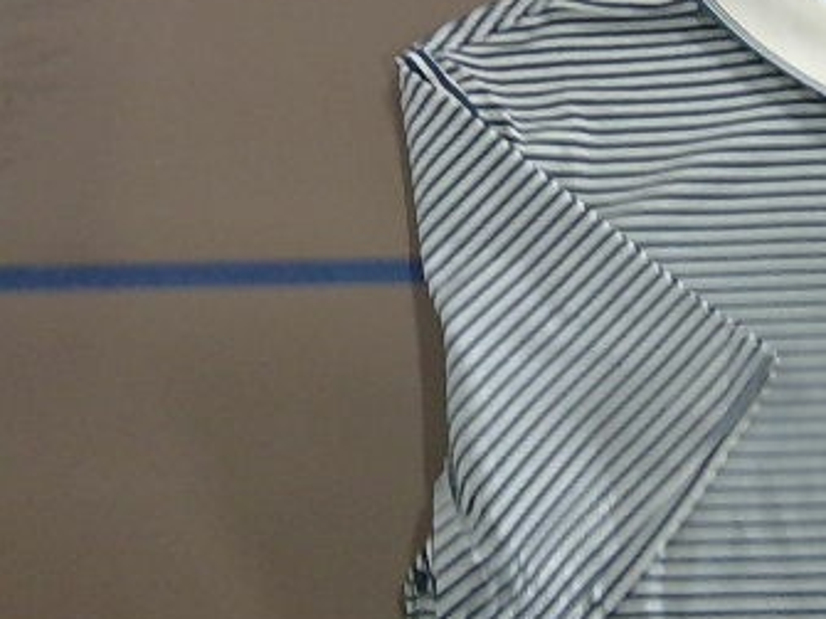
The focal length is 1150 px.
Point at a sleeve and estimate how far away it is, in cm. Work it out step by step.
Location: (600, 390)
Edge pixels: (447, 383), (770, 366)
Apparent size = √((770 - 447)² + (383 - 366)²) = 323 px
Actual size ≈ 12.4 cm
Depth = focal length · actual size / apparent size = 1150 · 12.4 / 323 = 44.1 cm
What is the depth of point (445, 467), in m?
0.432
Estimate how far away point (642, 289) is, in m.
0.447
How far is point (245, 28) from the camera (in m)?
0.471
